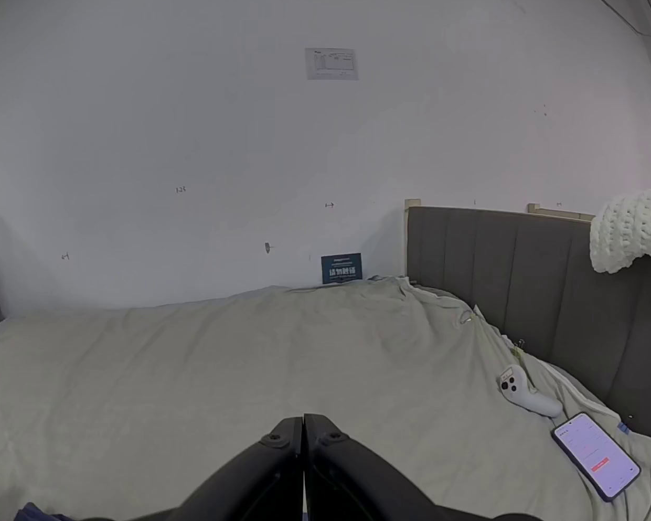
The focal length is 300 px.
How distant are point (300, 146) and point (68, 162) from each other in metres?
1.065

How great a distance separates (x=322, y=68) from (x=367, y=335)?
3.610 feet

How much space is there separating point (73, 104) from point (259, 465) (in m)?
1.619

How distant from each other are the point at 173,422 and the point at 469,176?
1506 mm

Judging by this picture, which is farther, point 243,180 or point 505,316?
point 243,180

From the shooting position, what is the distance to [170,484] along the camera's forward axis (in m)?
0.295

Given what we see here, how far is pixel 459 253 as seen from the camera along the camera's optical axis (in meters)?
0.827

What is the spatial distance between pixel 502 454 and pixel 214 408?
481mm

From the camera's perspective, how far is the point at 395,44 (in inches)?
45.75

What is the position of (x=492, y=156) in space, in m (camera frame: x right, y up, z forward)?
(0.862, 0.552, 1.342)

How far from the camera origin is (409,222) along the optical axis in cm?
118.6

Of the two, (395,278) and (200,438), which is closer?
(200,438)

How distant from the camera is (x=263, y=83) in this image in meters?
1.100

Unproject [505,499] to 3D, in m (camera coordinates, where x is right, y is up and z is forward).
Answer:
(0.233, -0.289, 0.245)

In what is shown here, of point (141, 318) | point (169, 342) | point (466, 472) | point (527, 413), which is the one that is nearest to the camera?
point (466, 472)

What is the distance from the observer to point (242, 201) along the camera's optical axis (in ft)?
3.851

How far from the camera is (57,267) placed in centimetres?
103.7

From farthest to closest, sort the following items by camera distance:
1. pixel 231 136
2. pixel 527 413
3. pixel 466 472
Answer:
1. pixel 231 136
2. pixel 527 413
3. pixel 466 472

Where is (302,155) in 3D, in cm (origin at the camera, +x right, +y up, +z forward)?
(-8.9, 43.7, 118.8)

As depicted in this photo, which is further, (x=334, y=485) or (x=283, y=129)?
(x=283, y=129)

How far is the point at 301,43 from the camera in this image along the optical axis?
3.586 ft

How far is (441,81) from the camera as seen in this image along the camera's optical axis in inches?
48.44

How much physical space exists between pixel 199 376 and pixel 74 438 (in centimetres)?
29.7
